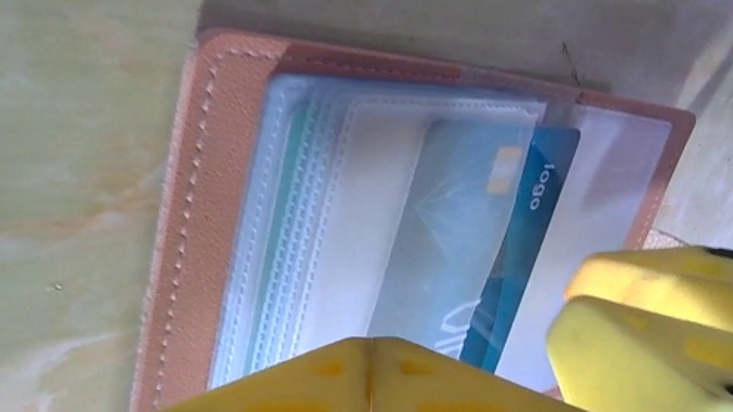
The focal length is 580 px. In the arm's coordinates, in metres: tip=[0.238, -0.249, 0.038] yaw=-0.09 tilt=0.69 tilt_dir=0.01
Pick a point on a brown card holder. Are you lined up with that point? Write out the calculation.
Brown card holder: at (187, 237)
Going straight down, the gripper lands at: (317, 282)
Offset right in the image: about -0.019 m
Offset up in the image: about 0.015 m
Image right, in the arm's axes = (cos(yaw), sin(yaw)) = (cos(-0.09), sin(-0.09)) = (0.996, -0.090)
Image up, in the arm's axes = (-sin(yaw), cos(yaw)) = (0.090, 0.996)
Move = offset right * image right + offset up * image up = -0.019 * (0.996, -0.090) + 0.015 * (0.090, 0.996) = (-0.018, 0.017) m
New position = tip + move = (0.238, -0.249) + (-0.018, 0.017) = (0.220, -0.232) m
Distance to move = sqrt((-0.018)^2 + 0.017^2) = 0.025 m
Lined up (within 0.02 m)? 0.025 >= 0.02, so no
